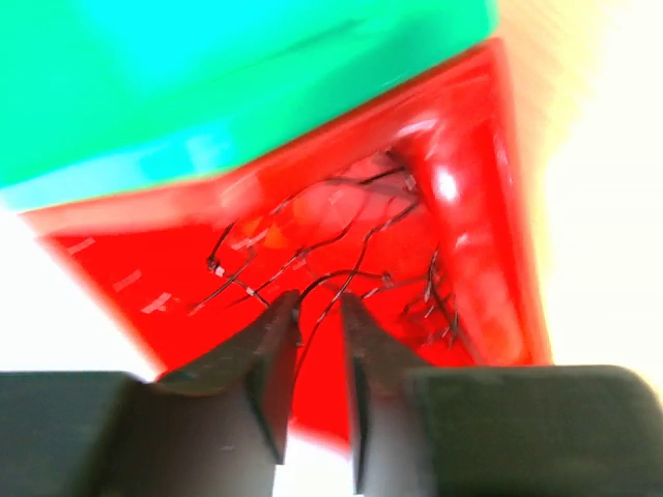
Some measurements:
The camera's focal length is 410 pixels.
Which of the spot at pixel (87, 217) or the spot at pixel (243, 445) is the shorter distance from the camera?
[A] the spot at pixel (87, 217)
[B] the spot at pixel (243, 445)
[B] the spot at pixel (243, 445)
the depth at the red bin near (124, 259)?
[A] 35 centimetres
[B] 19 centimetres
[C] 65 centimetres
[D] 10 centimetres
[B] 19 centimetres
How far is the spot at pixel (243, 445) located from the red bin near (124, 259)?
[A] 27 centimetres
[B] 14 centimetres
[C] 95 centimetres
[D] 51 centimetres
[B] 14 centimetres
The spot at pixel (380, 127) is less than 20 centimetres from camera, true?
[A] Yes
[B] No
[A] Yes
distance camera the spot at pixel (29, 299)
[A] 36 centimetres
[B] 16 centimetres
[A] 36 centimetres
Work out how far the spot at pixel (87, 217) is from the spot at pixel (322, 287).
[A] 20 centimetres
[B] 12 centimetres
[B] 12 centimetres
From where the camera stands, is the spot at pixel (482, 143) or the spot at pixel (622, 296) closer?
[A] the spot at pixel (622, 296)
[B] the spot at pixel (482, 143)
[B] the spot at pixel (482, 143)
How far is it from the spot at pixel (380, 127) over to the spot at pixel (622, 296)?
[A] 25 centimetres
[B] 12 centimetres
[B] 12 centimetres
